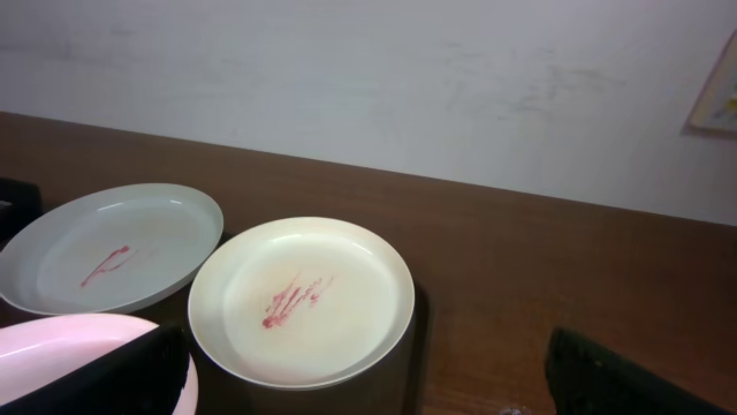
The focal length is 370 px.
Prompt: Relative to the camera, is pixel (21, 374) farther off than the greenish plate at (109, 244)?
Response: no

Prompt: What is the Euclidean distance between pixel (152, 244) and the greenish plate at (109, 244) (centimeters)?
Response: 4.2

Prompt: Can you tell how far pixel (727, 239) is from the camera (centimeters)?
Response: 51.8

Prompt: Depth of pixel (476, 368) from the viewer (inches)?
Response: 11.6

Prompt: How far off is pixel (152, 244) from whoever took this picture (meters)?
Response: 0.384

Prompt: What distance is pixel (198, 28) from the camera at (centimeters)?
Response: 59.5

